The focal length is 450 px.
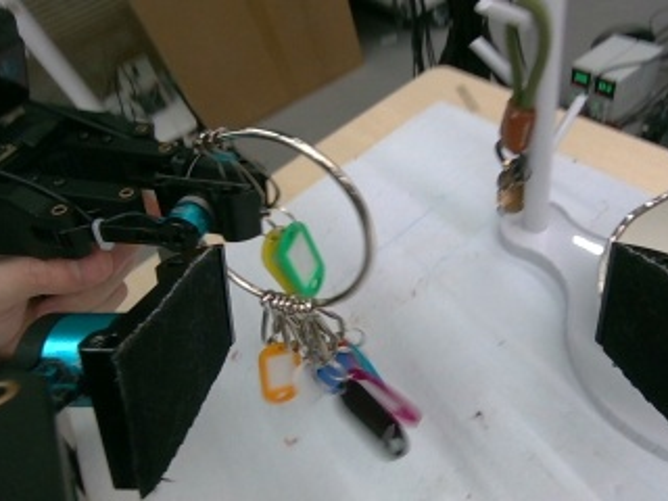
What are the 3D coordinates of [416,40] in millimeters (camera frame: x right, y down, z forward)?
(213, -539, 1147)

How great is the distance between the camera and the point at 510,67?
0.951ft

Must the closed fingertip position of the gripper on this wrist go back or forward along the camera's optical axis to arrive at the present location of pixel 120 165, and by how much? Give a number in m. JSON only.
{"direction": "forward", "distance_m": 0.097}

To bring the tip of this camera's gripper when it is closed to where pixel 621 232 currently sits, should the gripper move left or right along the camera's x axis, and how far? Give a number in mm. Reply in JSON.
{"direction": "right", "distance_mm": 156}

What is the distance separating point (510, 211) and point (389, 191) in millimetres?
137

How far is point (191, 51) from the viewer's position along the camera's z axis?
61.54 inches

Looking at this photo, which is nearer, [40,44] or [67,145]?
[67,145]

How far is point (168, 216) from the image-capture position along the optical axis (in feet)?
0.609

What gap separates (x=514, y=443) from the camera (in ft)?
0.938

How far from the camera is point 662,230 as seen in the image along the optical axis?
0.882 ft

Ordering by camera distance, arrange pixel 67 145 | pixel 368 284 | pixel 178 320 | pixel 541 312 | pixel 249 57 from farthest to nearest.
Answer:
1. pixel 249 57
2. pixel 368 284
3. pixel 541 312
4. pixel 67 145
5. pixel 178 320

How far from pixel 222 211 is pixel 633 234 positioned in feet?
0.795

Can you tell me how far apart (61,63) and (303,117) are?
91.7cm

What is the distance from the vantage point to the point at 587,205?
38.4 cm

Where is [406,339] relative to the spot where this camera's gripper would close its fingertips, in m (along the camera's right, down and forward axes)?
(0.041, 0.062, 0.246)

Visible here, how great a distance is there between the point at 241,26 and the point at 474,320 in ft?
5.041

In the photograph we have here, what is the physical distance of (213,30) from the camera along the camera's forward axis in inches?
60.94

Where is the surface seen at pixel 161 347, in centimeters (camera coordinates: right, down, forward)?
(-2.7, 1.6, 7.5)

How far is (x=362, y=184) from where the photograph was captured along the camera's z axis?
0.490 meters

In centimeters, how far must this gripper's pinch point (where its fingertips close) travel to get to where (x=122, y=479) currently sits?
6.9

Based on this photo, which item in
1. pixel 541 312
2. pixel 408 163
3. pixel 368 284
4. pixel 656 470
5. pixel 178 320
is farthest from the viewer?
pixel 408 163

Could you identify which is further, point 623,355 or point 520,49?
point 520,49

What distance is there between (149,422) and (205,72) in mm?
1739

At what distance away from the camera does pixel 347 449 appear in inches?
12.49

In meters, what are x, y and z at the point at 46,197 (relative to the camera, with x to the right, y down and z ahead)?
(-0.102, -0.019, 0.169)

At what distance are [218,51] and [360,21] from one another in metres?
0.876

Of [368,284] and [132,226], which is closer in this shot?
[132,226]
